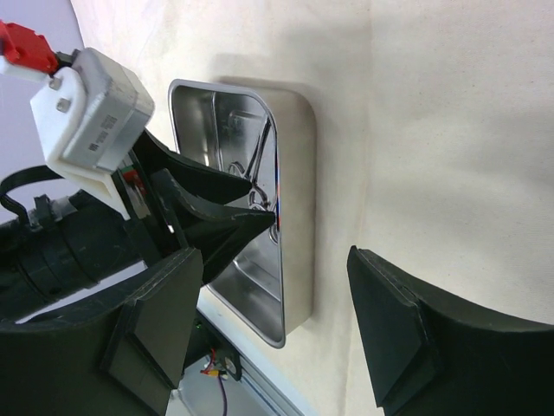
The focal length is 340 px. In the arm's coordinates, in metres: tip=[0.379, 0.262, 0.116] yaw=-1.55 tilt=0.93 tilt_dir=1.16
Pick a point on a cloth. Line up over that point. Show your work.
Cloth: pixel (429, 93)
Going straight down, the gripper lands at: (402, 183)
Offset right in the picture ≈ 0.005 m
Offset up in the picture ≈ 0.055 m
Picture right, in the arm's axes = (cos(yaw), sin(yaw)) = (cos(-1.55), sin(-1.55)) = (0.021, -1.000)
Picture up, in the arm's axes = (-sin(yaw), cos(yaw)) = (1.000, 0.021)
Move = offset right × picture right + offset up × picture up = 0.005 × (0.021, -1.000) + 0.055 × (1.000, 0.021) = (0.055, -0.004) m
Target = tip + move = (0.379, 0.262) + (0.055, -0.004) = (0.434, 0.258) m
Distance to move = √(0.055² + (-0.004)²) = 0.055 m
Lined up before moving (within 0.02 m)? 0.055 ≥ 0.02, so no
